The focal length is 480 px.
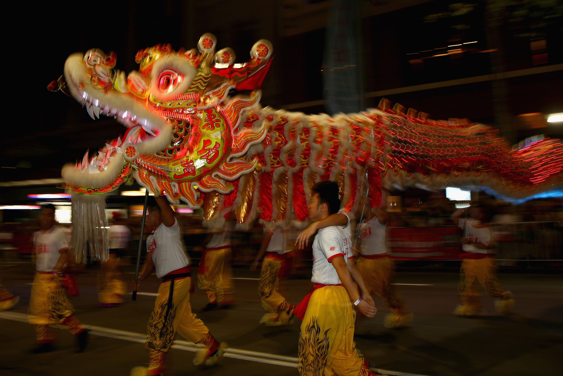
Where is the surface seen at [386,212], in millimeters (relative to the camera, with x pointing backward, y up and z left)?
(-6250, -323, -1370)

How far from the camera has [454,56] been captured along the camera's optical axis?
49.8ft

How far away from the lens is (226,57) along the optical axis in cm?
445

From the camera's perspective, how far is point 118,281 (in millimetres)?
8633

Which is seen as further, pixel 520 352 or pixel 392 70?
pixel 392 70

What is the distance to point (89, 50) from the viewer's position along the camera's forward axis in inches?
157

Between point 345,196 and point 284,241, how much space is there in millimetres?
2152

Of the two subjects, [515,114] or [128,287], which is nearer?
[128,287]

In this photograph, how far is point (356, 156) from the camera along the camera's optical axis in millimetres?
4988

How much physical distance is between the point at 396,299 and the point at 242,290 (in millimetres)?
4349

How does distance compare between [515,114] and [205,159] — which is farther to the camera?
[515,114]

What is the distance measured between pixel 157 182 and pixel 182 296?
3.41 ft

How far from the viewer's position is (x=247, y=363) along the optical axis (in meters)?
4.85

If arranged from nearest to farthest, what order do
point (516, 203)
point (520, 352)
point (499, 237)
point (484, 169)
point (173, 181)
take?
point (173, 181) < point (520, 352) < point (484, 169) < point (516, 203) < point (499, 237)

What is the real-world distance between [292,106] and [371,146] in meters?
12.8

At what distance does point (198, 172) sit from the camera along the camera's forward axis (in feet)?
14.0

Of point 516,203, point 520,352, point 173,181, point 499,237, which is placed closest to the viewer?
point 173,181

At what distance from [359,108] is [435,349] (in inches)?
280

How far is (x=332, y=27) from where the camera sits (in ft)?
32.6

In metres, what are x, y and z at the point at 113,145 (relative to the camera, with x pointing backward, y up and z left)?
(-4.32, 0.38, 1.52)

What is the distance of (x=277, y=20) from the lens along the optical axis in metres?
17.5

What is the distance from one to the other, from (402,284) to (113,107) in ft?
24.4

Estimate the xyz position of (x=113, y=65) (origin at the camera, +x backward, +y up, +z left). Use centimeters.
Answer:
(-423, 108, 149)
